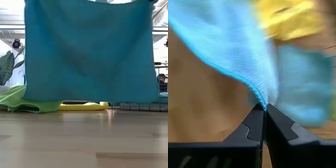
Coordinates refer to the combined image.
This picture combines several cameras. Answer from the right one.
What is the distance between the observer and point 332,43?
1.620 ft

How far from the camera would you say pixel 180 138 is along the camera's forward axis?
36.9 centimetres

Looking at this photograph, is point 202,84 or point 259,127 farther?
point 202,84

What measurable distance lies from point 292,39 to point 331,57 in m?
0.145

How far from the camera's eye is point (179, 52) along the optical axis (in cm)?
39.0

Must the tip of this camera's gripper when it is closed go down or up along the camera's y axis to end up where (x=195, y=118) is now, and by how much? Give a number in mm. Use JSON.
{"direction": "down", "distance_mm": 68}

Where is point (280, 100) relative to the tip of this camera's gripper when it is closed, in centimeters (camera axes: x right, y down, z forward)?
(7.3, 2.8, 32.4)

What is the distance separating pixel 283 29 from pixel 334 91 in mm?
250

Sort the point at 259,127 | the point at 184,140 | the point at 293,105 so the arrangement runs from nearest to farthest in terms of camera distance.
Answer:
1. the point at 259,127
2. the point at 184,140
3. the point at 293,105

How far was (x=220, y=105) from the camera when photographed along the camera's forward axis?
1.306ft

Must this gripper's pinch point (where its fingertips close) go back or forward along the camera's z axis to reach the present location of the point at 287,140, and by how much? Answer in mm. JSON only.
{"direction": "back", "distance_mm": 50}

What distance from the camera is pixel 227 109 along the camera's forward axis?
40.0cm

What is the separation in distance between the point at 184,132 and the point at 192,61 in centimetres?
18.3

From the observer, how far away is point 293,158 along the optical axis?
5.3 centimetres

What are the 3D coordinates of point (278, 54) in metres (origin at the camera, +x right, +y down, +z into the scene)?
(0.079, -0.087, 0.447)

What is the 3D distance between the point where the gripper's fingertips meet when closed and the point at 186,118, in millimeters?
326

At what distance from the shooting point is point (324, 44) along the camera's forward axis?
486 mm

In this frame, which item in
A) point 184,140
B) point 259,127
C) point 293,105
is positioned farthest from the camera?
point 293,105

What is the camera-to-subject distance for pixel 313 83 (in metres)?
0.462

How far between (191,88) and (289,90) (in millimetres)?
268

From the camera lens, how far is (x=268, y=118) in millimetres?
87

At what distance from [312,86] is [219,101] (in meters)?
0.280

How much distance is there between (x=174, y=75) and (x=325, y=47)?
0.454m

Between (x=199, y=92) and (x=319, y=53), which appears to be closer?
(x=199, y=92)

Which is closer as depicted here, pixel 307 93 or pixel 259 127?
pixel 259 127

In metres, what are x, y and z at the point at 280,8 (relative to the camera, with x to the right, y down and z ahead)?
(0.087, -0.232, 0.462)

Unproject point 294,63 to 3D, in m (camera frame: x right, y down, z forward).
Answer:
(0.125, -0.060, 0.452)
